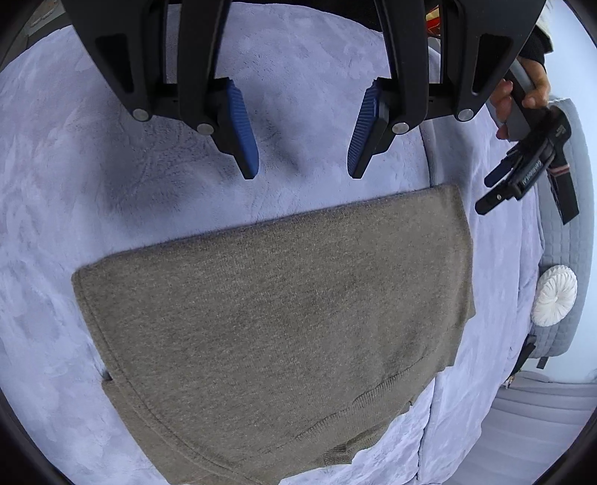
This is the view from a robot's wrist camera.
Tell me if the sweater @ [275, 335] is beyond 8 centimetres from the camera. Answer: yep
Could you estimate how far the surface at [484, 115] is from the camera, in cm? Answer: 34.3 centimetres
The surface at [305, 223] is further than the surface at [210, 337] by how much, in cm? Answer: 3.6 centimetres
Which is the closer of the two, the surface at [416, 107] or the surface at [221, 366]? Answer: the surface at [416, 107]
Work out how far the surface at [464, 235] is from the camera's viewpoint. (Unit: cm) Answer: 27.4 centimetres
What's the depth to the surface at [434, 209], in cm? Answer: 24.5 centimetres
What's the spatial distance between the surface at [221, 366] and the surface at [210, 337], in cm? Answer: 2.4 centimetres
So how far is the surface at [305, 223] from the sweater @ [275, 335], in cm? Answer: 8.1 centimetres
